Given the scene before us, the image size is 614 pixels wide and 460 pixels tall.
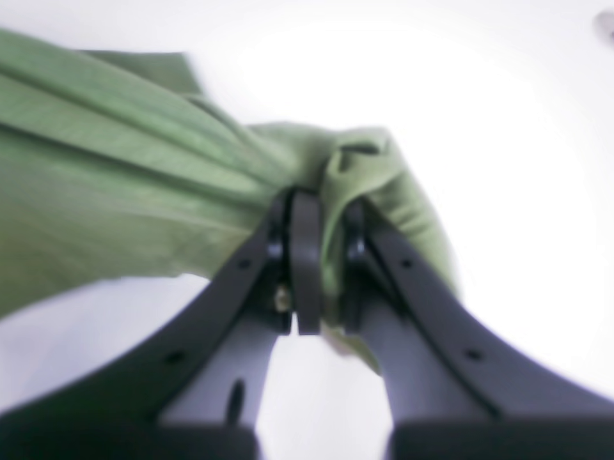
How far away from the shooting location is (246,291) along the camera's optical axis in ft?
0.243

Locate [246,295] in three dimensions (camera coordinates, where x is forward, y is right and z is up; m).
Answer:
(0.073, -0.012, -0.013)

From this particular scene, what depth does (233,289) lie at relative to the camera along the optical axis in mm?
75

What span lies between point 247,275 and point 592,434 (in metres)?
0.063

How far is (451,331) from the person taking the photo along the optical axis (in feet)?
0.198

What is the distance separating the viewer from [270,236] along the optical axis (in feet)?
0.304

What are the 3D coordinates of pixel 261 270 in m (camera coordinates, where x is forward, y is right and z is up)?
(0.082, -0.010, -0.009)

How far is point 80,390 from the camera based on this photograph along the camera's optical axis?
0.051 m

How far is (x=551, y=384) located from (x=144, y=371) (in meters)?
0.061

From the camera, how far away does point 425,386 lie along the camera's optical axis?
6.4 centimetres

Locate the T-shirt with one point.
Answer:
(76,186)

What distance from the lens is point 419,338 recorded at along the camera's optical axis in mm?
62

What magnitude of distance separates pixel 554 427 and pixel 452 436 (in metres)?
0.012

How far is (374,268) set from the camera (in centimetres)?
8.3
